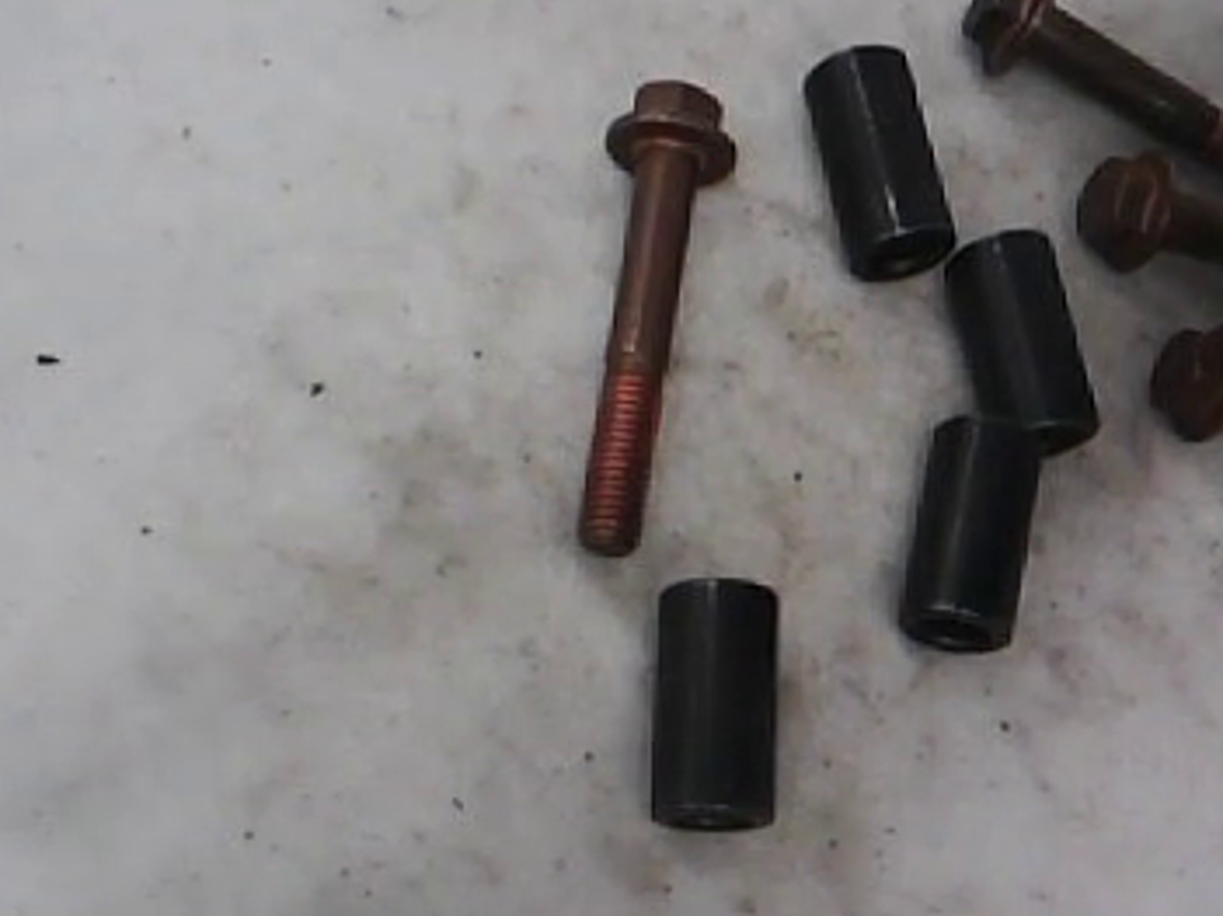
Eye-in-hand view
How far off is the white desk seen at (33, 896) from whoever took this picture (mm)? 219
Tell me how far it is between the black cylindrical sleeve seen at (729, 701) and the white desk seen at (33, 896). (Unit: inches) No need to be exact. 4
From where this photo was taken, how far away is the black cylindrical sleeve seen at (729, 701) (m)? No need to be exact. 0.24
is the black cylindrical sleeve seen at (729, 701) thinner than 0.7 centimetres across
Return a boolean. false
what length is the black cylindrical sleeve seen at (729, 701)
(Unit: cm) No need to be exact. 4
